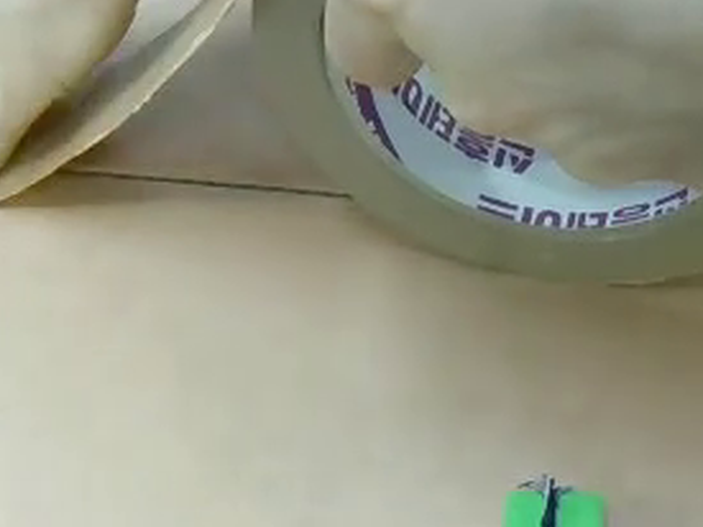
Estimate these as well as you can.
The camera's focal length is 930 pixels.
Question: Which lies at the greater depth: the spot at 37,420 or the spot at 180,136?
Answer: The spot at 180,136

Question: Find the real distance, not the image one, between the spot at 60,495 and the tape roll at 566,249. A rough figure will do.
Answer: 118 millimetres

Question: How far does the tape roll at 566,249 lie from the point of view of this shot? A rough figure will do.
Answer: 189 millimetres

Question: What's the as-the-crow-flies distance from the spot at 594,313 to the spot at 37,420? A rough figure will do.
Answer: 123 millimetres

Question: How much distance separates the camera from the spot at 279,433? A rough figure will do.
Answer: 182 millimetres

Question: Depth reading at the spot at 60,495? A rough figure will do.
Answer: 185 millimetres

